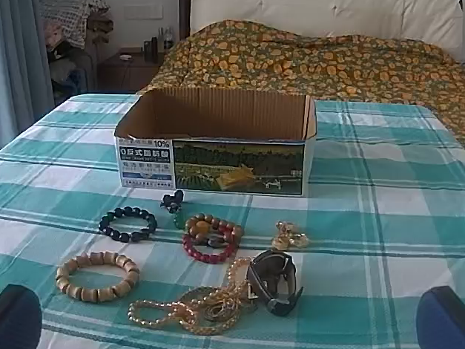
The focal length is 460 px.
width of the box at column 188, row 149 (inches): 10.5
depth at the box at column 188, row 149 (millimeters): 608
